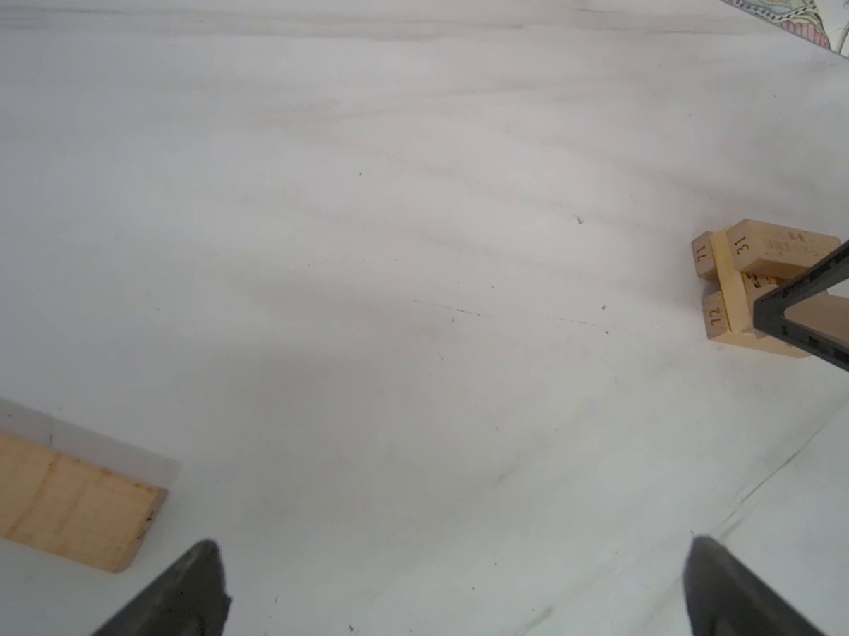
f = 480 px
<question>By how much should the gripper move forward to bring its tips level with the flat block in m? No need to be exact.</question>
<answer>Roughly 0.05 m.</answer>
<question>To get my fingers lined up with the flat block, which way and how far do I move sideways in m? No need to be exact.</question>
<answer>0.14 m to the left.</answer>
<question>How far should the end effector advance along its axis to be level with the tower in m? No need to be exact.</question>
<answer>Roughly 0.18 m.</answer>
